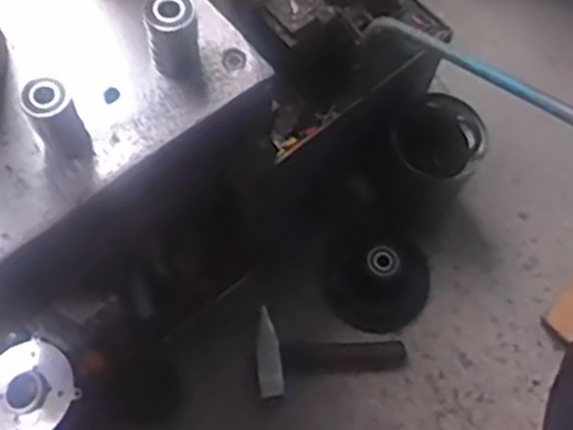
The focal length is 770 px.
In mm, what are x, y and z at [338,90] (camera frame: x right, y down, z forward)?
(58, -139, 867)

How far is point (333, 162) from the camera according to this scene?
3.166 ft

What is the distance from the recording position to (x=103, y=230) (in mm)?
927

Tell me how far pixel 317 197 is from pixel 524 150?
0.351 metres

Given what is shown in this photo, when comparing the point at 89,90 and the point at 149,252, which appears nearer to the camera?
the point at 89,90

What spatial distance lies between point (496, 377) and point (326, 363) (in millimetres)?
229

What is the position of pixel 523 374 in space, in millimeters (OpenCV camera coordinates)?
(312, 210, 1021)

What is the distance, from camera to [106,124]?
23.99 inches

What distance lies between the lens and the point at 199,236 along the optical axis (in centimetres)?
95.6

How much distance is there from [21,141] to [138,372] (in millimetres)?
415

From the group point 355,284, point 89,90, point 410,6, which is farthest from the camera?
point 355,284

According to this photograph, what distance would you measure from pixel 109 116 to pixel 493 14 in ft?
2.727

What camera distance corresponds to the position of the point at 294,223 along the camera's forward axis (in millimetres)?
1008

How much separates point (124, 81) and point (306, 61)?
28.9 centimetres

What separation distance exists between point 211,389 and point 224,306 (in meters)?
0.103

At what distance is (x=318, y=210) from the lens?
40.07 inches

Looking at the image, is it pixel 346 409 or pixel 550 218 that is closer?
pixel 346 409

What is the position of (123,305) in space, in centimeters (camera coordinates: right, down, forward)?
(-19.8, 11.0, 93.4)

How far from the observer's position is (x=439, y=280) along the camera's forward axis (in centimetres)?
105.4

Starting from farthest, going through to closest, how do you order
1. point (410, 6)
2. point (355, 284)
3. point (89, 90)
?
1. point (355, 284)
2. point (410, 6)
3. point (89, 90)

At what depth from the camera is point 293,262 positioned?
1.008 metres

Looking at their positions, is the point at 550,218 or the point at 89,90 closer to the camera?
the point at 89,90

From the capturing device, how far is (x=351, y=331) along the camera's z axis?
3.328 feet
